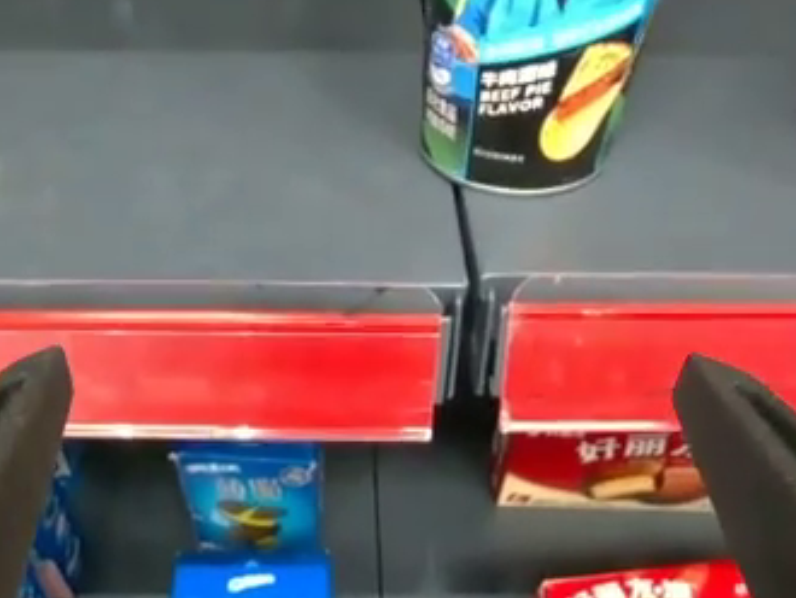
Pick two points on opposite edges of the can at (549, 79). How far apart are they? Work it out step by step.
Actual size ≈ 6.1 cm
Endpoints: (425, 79), (628, 79)
Size in the image = 628 - 425 = 203 px
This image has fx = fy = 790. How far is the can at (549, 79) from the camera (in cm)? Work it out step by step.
Distance from the camera = focal length * actual size / size in the image = 790 * 6.1 / 203 = 23.7 cm
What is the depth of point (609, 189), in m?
0.26
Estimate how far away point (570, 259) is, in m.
0.24
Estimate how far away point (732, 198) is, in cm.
25.8
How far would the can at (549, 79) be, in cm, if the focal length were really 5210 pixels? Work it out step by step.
Distance from the camera = focal length * actual size / size in the image = 5210 * 6.1 / 203 = 156.6 cm
